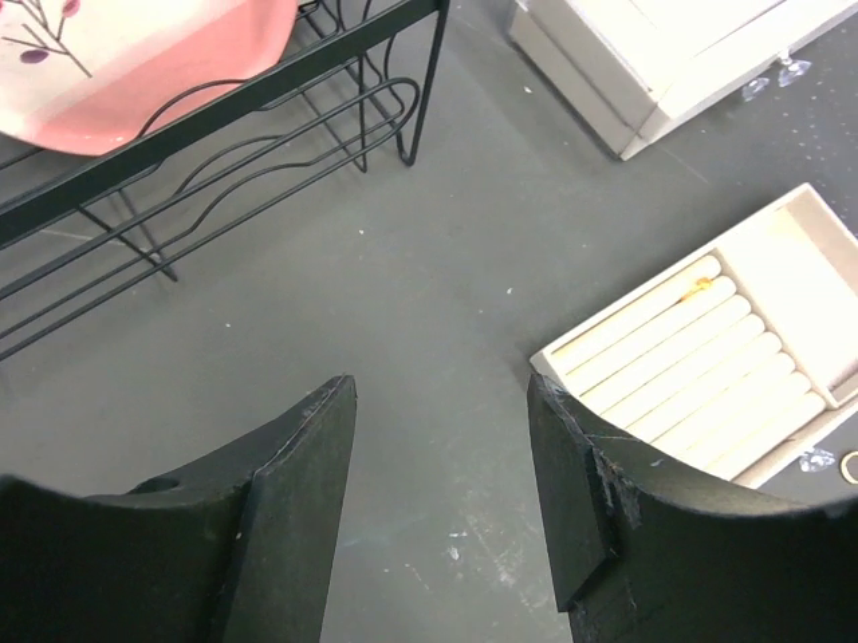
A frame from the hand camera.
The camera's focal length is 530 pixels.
Suppose a toy car drives from the drawer box at pixel x=721, y=362 straight to the photo's right side. Does it have to cross the middle of the photo? Format: JSON
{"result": "no"}

Relative to the drawer box at pixel x=721, y=362, is steering to the left a move away from or toward it? Format: JSON
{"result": "away from"}

Suppose the image is mirrored so that its left and right trade places. Is the beige box at pixel x=791, y=257 then on the right or left side? Format: JSON
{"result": "left"}

